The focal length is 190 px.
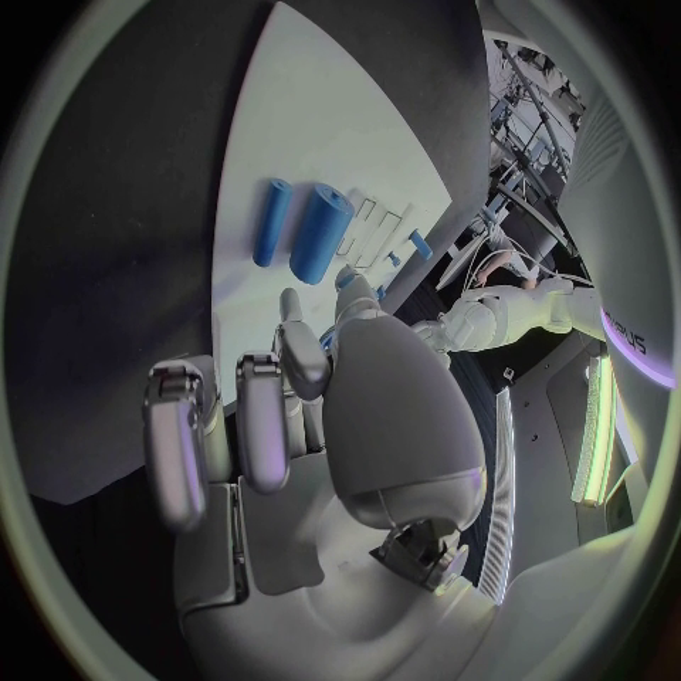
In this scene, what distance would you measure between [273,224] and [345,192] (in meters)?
0.07

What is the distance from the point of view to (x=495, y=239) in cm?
104.6

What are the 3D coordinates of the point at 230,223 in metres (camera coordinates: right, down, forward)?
(-0.065, -0.058, 0.101)

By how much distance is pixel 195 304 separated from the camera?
12.6cm

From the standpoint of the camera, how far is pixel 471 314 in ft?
1.10

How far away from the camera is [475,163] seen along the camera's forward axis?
23.8 cm

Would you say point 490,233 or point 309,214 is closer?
point 309,214

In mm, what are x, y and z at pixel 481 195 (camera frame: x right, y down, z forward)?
(419, -332, 392)

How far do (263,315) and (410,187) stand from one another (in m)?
0.21

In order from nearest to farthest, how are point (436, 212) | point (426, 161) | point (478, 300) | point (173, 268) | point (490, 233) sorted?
point (173, 268) → point (426, 161) → point (436, 212) → point (478, 300) → point (490, 233)

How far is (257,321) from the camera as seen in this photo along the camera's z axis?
0.20m

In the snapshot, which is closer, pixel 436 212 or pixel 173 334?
pixel 173 334

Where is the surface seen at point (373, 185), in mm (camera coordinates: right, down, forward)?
(36, -116, 155)

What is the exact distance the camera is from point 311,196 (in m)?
0.12

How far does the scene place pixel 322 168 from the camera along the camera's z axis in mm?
113

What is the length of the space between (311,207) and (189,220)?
0.08 metres

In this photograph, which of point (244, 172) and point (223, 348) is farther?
point (223, 348)

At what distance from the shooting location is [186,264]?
0.327 feet

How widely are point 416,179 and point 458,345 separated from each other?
0.29 metres

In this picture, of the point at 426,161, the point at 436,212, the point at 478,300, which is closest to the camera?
the point at 426,161

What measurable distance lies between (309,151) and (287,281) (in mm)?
103

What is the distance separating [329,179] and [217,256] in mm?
92

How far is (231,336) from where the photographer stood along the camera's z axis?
0.18 metres
